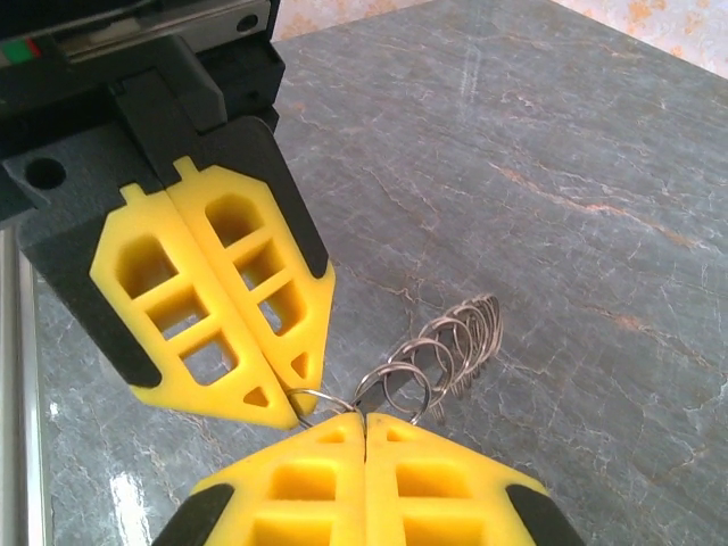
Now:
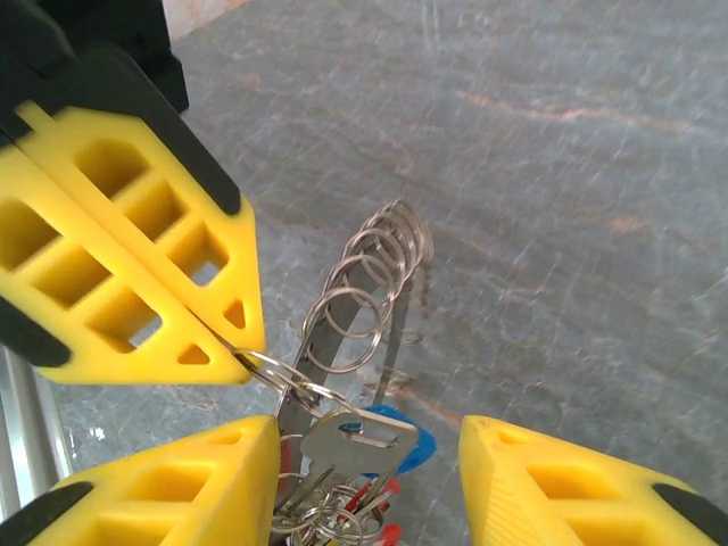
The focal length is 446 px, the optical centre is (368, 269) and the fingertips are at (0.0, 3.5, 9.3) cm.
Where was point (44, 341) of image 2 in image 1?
[143, 364]
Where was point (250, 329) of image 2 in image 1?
[310, 379]
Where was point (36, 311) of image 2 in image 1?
[144, 336]
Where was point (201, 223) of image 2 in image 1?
[291, 281]
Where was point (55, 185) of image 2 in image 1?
[186, 229]
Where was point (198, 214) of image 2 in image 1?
[291, 272]
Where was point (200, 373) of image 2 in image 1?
[260, 414]
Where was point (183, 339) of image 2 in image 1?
[253, 381]
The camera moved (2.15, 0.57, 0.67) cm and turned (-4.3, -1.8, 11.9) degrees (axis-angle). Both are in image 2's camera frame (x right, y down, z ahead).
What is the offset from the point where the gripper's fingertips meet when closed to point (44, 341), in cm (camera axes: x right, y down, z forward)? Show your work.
Same point in image 1: (143, 364)
Lens distortion: small
Without the rotation = (143, 364) rotated by (4.3, 1.8, -11.9) degrees = (184, 370)
Parallax in x = 184 − 44 = 140 px
Pixels from centre = 184 − 368 = -184 px
Depth = (focal length × move right − pixels from centre × move ahead) / parallax = (446 × 2.15 − (-184) × 0.67) / 140 = (958.9 − (-123.28)) / 140 = 1082.18 / 140 = 7.7 cm
Right of the camera = (x − centre x) × depth / focal length = (44 − 368) × 7.7 / 446 = -5.6 cm
Down from the camera = (y − centre y) × depth / focal length = (341 − 269) × 7.7 / 446 = 1.2 cm
From the fingertips = (right, down, depth) − fingertips = (-5.6, 1.2, 7.7) − (0.0, 3.5, 9.3) = (-5.6, -2.3, -1.6) cm
If I closed now, would that point be between the fingertips? no
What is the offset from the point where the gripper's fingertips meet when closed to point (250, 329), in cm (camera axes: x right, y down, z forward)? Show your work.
Same point in image 1: (310, 379)
Lens distortion: small
Without the rotation = (310, 379) rotated by (4.3, 1.8, -11.9) degrees = (345, 352)
Parallax in x = 345 − 250 = 95 px
Pixels from centre = 345 − 368 = -23 px
Depth = (focal length × move right − pixels from centre × move ahead) / parallax = (446 × 2.15 − (-23) × 0.67) / 95 = (958.9 − (-15.41)) / 95 = 974.31 / 95 = 10.3 cm
Right of the camera = (x − centre x) × depth / focal length = (250 − 368) × 10.3 / 446 = -2.7 cm
Down from the camera = (y − centre y) × depth / focal length = (329 − 269) × 10.3 / 446 = 1.4 cm
From the fingertips = (right, down, depth) − fingertips = (-2.7, 1.4, 10.3) − (0.0, 3.5, 9.3) = (-2.7, -2.1, 1.0) cm
If I closed now, would that point be between the fingertips? no
